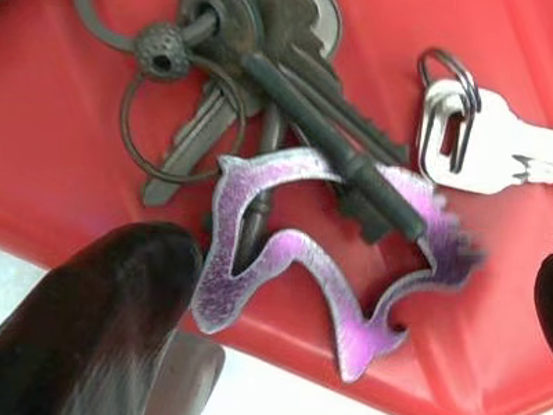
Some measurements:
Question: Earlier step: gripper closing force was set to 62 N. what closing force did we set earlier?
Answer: 62 N

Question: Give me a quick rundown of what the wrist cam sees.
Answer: A red plastic surface holds a cluster of dark metal keys on rings, with a separate silver key at the right. A purple metallic outline shape lies over the bunch. Dark gripper fingertips show at the left and right edges, and a white surface is visible below the red one.

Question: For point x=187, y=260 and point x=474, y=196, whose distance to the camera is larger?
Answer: point x=474, y=196

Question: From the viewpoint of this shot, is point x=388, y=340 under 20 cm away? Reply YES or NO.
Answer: YES.

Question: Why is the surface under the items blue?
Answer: It isn't blue, it's red.

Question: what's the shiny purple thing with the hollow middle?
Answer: It's a flat metal outline shaped like an animal, maybe a horse, possibly a keychain or bottle opener.

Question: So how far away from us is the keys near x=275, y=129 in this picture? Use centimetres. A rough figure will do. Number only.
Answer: 10

